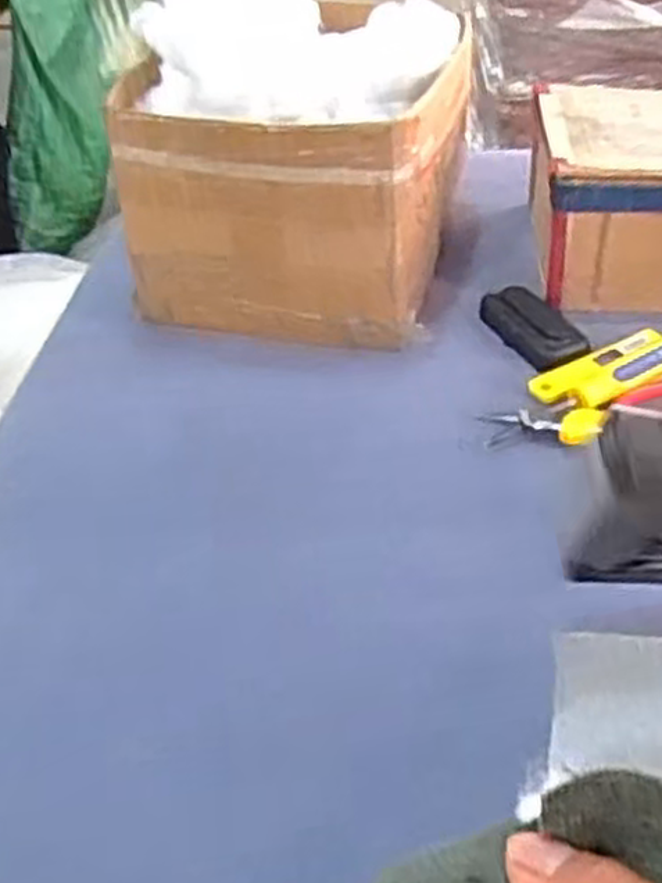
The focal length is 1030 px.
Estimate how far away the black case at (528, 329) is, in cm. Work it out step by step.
Edges: (489, 292), (571, 361)
Actual span ≈ 8.9 cm
Apparent span = √((571 - 489)² + (361 - 292)²) = 107 px
Depth = focal length · actual span / apparent span = 1030 · 8.9 / 107 = 85.7 cm
